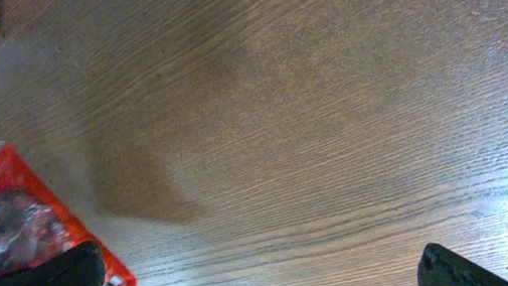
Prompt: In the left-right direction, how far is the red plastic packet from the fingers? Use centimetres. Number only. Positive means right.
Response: -18.8

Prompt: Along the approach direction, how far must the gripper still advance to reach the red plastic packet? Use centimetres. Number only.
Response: 12.0

